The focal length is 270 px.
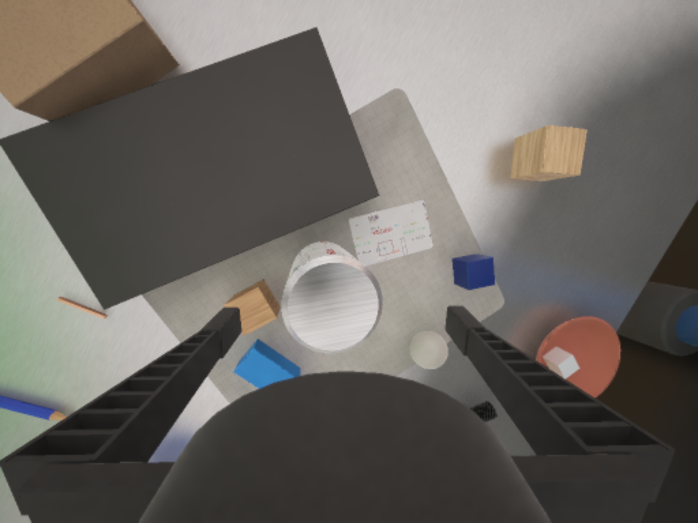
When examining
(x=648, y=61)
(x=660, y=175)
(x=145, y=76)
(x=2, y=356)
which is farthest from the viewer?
(x=660, y=175)

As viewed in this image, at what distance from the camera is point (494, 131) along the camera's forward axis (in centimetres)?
29.8

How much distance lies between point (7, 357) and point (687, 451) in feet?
2.534

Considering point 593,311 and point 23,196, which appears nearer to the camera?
point 23,196

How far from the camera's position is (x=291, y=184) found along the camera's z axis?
239 millimetres

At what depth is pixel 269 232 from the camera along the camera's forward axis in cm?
24.2

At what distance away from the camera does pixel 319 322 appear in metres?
0.174

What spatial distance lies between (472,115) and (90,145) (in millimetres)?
348

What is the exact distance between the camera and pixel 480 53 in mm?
284

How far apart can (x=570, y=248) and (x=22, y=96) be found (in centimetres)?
52.4

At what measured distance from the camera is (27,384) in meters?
0.266

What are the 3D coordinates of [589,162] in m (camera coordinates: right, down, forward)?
(0.283, -0.116, 0.321)

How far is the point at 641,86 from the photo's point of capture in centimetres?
31.6

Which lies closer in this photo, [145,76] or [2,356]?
[145,76]

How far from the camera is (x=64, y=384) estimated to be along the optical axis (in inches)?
10.69

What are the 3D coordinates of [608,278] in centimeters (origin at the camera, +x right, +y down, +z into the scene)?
(33.2, 2.2, 34.9)

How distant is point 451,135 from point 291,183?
18.2cm
